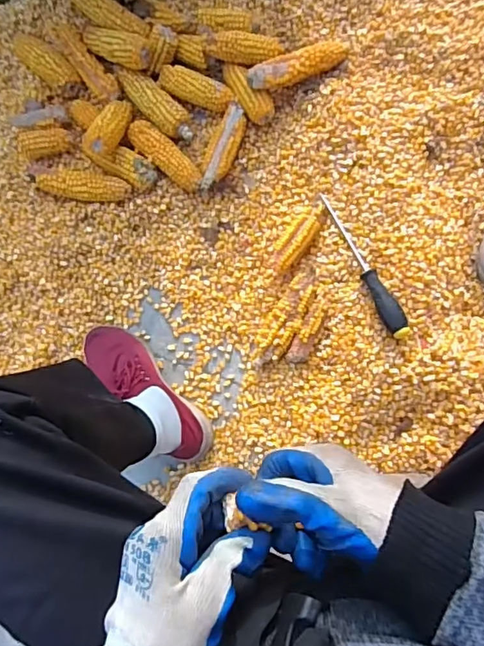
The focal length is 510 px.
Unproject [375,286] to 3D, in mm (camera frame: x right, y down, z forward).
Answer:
(191, -52, 737)

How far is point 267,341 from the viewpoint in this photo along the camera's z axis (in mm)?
767

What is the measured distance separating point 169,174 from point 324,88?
282 millimetres

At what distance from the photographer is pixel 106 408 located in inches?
22.14

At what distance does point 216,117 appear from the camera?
85.0cm

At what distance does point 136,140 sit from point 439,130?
0.470 meters

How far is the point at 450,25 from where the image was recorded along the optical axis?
2.614 ft

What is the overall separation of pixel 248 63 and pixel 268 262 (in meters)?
0.316

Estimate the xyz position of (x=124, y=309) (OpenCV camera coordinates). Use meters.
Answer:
(-0.193, -0.022, 0.840)

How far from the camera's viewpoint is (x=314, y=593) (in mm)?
338

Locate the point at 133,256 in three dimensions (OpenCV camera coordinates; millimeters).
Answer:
(-178, -109, 839)

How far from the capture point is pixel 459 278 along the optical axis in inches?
30.03

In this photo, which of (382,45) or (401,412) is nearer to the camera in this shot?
(401,412)

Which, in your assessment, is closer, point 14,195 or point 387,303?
point 387,303

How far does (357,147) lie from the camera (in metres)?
0.783

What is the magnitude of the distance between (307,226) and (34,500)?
0.542 metres

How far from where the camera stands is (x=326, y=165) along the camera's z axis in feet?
2.645

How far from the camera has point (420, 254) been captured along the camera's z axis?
74.0cm

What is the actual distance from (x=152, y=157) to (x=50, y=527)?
1.992 ft

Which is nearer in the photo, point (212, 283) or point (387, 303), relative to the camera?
point (387, 303)

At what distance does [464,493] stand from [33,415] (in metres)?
0.349

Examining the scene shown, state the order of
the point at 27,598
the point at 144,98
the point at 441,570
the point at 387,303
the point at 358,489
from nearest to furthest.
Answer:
the point at 441,570 → the point at 358,489 → the point at 27,598 → the point at 387,303 → the point at 144,98

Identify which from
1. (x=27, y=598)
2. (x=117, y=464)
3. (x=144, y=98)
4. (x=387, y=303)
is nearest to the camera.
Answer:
(x=27, y=598)
